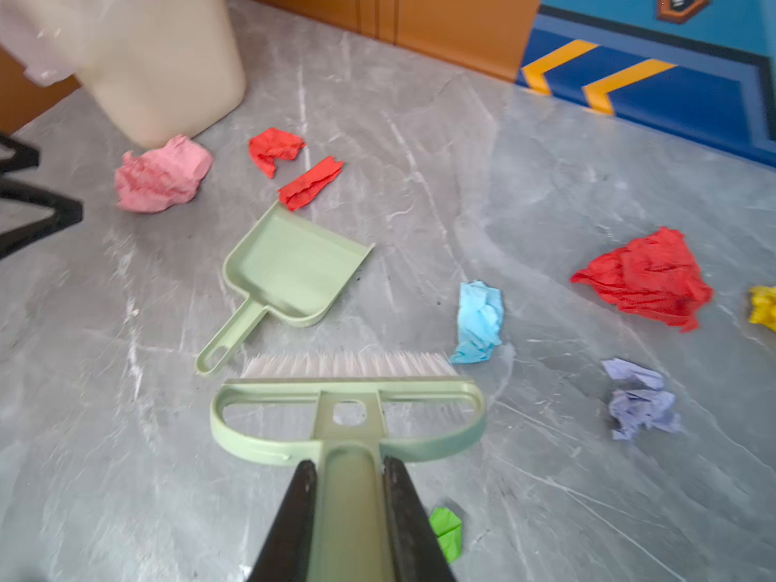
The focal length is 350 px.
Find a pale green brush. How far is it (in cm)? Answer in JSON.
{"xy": [347, 390], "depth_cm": 11.7}
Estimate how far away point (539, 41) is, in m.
0.461
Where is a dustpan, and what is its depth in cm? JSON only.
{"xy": [289, 276], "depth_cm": 37.0}
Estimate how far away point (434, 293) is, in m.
0.348
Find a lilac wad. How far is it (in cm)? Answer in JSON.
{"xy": [640, 399], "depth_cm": 27.3}
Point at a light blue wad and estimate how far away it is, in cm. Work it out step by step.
Pixel: (476, 323)
Edge pixels: (458, 321), (501, 327)
Span in pixels = sqrt((501 - 458)^2 + (327 - 321)^2) = 43 px
True span: about 3.6 cm
Distance from the camera = focal length * true span / span in pixels = 350 * 3.6 / 43 = 29.3 cm
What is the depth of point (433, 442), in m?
0.098
